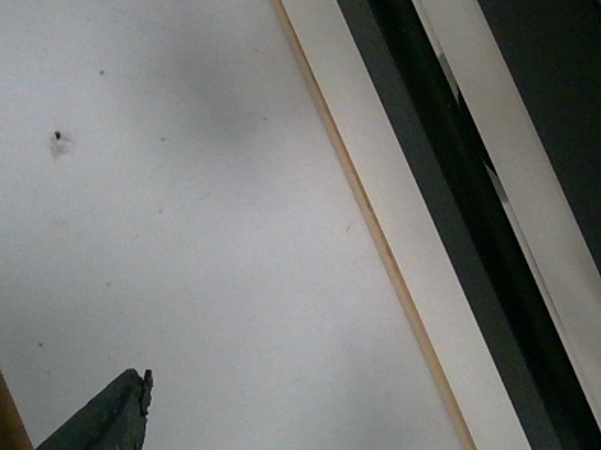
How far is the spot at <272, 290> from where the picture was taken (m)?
Around 0.253 m
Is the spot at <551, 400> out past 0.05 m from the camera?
Yep
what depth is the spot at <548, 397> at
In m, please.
Around 0.089 m
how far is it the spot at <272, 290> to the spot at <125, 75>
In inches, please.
Around 4.3 in
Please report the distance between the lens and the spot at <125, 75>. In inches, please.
Around 10.2 in
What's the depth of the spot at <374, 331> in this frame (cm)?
Around 25.7 cm
